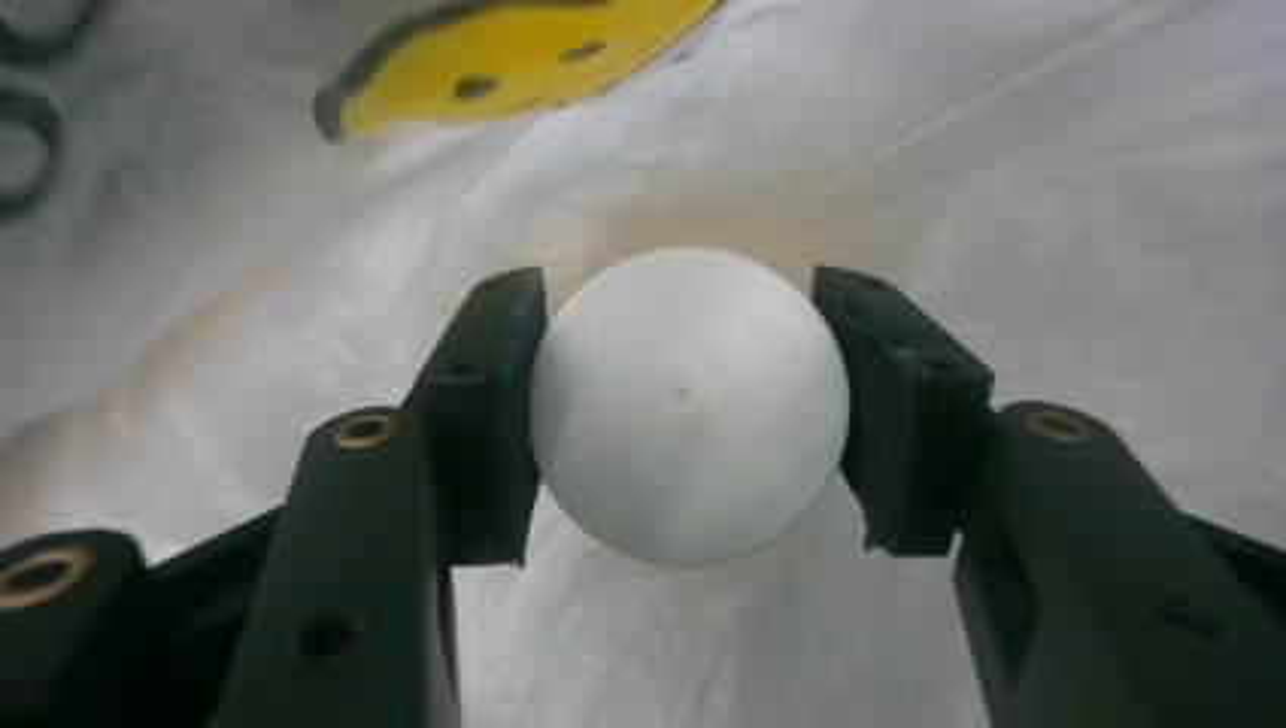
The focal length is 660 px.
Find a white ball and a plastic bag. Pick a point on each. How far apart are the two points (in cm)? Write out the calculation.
White ball: at (690, 411), depth ≈ 9.1 cm
Plastic bag: at (1066, 198), depth ≈ 18.7 cm
Difference in the image plane ≈ 12.7 cm
Depth difference = 18.7 - 9.1 = 9.6 cm
Total distance = √(difference in the image plane² + depth difference²) = √(12.7² + 9.6²) = 15.9 cm
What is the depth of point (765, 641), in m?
0.151
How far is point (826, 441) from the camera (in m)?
0.093
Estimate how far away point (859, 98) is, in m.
0.242
